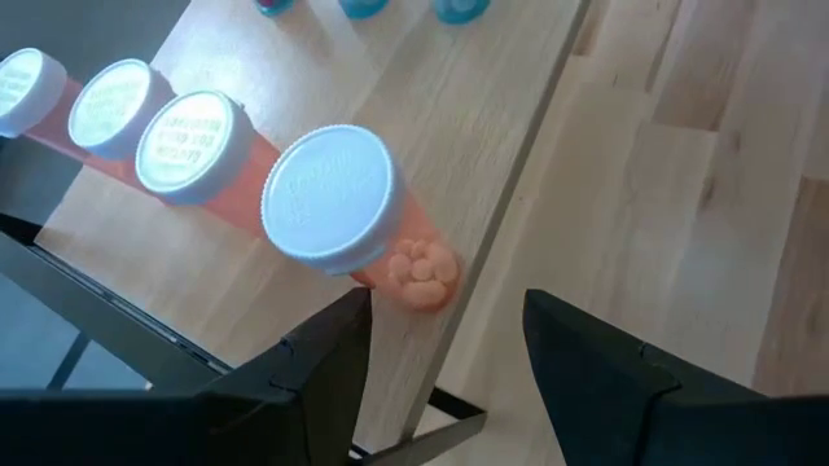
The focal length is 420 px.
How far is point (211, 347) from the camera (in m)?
0.141
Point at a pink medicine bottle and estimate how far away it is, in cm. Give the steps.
Pixel: (346, 221)
Edges: (344, 274), (393, 161)
Apparent size = √((393 - 344)² + (274 - 161)²) = 123 px
Real size ≈ 2.3 cm
Distance from the camera = focal length × real size / apparent size = 420 × 2.3 / 123 = 7.9 cm
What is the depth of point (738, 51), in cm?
26.5
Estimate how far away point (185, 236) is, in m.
0.162
